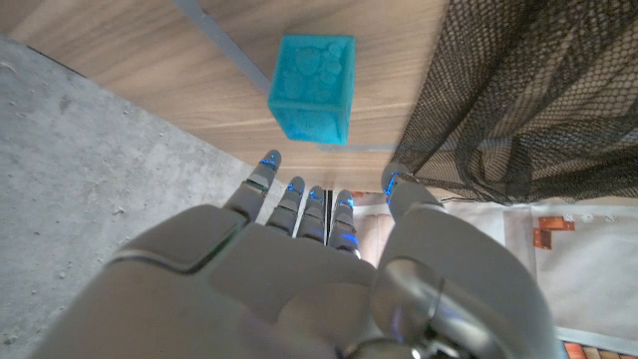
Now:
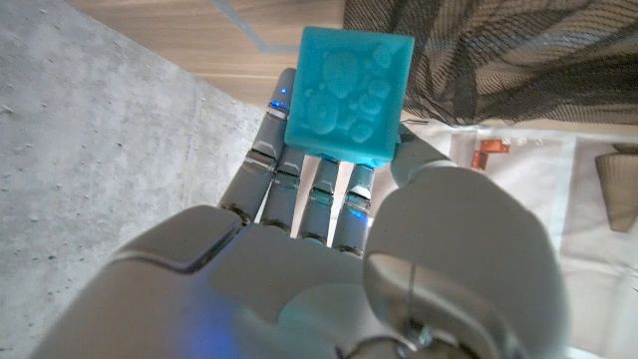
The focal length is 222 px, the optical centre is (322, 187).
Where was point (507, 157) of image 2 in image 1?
[575, 234]
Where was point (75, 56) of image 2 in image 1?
[174, 163]
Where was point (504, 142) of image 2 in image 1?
[567, 218]
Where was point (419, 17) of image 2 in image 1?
[476, 125]
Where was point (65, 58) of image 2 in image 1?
[167, 166]
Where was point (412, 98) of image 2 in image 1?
[463, 182]
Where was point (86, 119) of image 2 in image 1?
[171, 212]
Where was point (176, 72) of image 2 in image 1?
[241, 166]
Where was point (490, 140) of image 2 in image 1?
[550, 217]
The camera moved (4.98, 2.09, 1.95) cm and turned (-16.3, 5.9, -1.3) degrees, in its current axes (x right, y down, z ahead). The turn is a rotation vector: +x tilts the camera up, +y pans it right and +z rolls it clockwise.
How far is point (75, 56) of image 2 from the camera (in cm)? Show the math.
Match in image 1: (174, 163)
Lens distortion: small, but non-square pixels can throw off triangulation
Depth ≈ 29.4 cm
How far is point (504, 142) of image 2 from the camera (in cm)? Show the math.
Match in image 1: (567, 218)
Lens distortion: small
Corrected for the turn = (567, 218) rotated by (16.3, -5.9, 1.3) degrees = (521, 159)
Shift in x = 521 - 504 = 17 px
Pixels from centre = 521 - 322 = 199 px
Depth = (focal length × move right - pixels from centre × move ahead) / shift = (222 × 4.98 - 199 × 1.95) / 17 = (1105.56 - 388.05) / 17 = 717.51 / 17 = 42.2 cm
